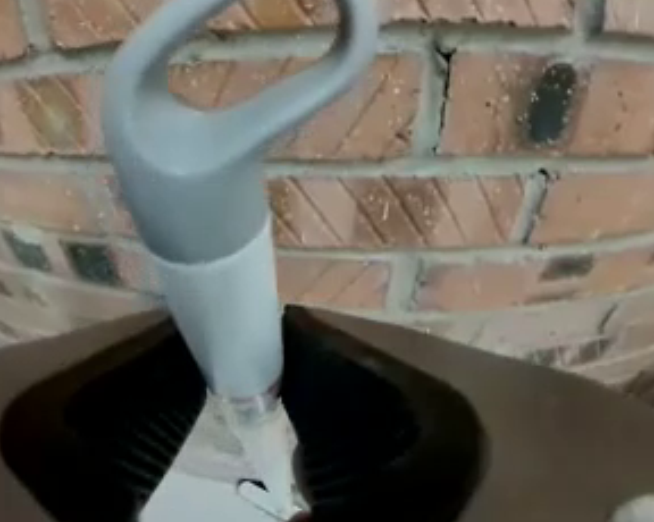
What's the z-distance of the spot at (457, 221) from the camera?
18.3 cm
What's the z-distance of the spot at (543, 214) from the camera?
18.2 cm
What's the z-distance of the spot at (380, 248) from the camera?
19.6 cm
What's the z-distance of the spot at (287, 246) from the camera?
19.5 cm
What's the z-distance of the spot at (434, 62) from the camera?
12.1 cm
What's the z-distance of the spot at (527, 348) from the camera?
29.0 cm
